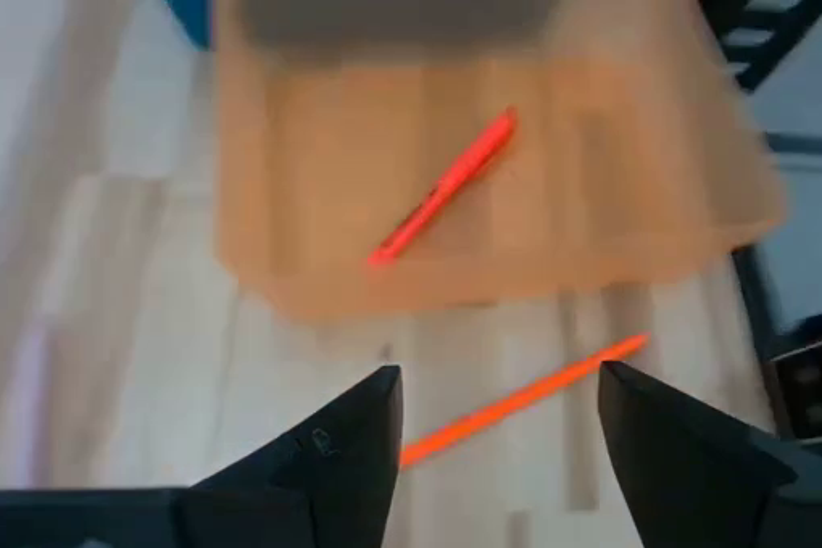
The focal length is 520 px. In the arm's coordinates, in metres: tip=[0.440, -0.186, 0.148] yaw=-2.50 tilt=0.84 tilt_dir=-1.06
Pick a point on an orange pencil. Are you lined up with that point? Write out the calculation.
Orange pencil: at (558, 381)
Where the gripper would land if lowered vertically: (428, 481)
Offset right in the image ≈ 0.065 m
Offset up in the image ≈ 0.048 m
Image right, in the arm's axes = (cos(yaw), sin(yaw)) = (cos(-2.50), sin(-2.50)) = (-0.801, -0.598)
Image up, in the arm's axes = (-sin(yaw), cos(yaw)) = (0.598, -0.801)
Move = offset right * image right + offset up * image up = 0.065 * (-0.801, -0.598) + 0.048 * (0.598, -0.801) = (-0.023, -0.077) m
Target = tip + move = (0.440, -0.186) + (-0.023, -0.077) = (0.417, -0.263) m
Length of the move = sqrt((-0.023)^2 + (-0.077)^2) = 0.080 m
Lined up (within 0.02 m)? 0.080 >= 0.02, so no
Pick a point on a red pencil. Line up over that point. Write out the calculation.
Red pencil: at (474, 158)
Where the gripper would land if lowered vertically: (428, 481)
Offset right in the image ≈ 0.022 m
Offset up in the image ≈ 0.175 m
Image right, in the arm's axes = (cos(yaw), sin(yaw)) = (cos(-2.50), sin(-2.50)) = (-0.801, -0.598)
Image up, in the arm's axes = (-sin(yaw), cos(yaw)) = (0.598, -0.801)
Move = offset right * image right + offset up * image up = 0.022 * (-0.801, -0.598) + 0.175 * (0.598, -0.801) = (0.087, -0.153) m
Target = tip + move = (0.440, -0.186) + (0.087, -0.153) = (0.527, -0.339) m
Length of the move = sqrt(0.087^2 + (-0.153)^2) = 0.176 m
Already lined up (within 0.02 m)? 0.176 >= 0.02, so no
